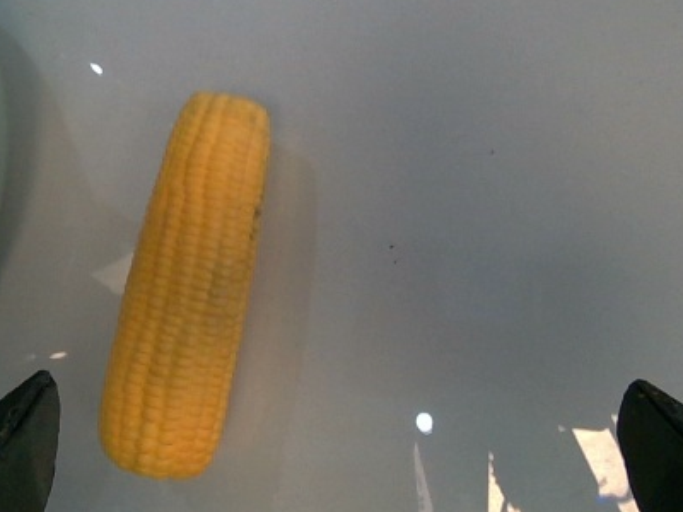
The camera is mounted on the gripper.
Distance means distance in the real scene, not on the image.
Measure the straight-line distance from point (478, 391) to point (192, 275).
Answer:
About 122 millimetres
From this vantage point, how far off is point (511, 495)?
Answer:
About 271 millimetres
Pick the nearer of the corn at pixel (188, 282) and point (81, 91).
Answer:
The corn at pixel (188, 282)
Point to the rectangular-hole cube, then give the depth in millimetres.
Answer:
Rectangular-hole cube not visible
